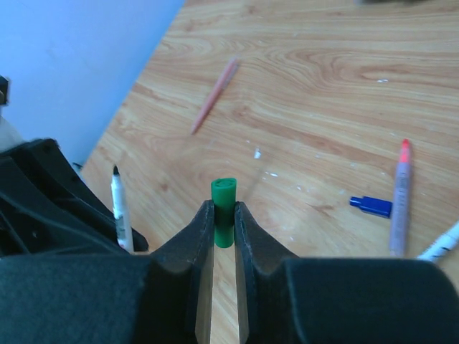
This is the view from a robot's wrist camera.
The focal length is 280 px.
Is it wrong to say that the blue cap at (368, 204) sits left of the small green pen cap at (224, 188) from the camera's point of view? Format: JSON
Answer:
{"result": "yes"}
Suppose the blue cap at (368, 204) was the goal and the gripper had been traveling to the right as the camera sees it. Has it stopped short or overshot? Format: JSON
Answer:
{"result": "stopped short"}
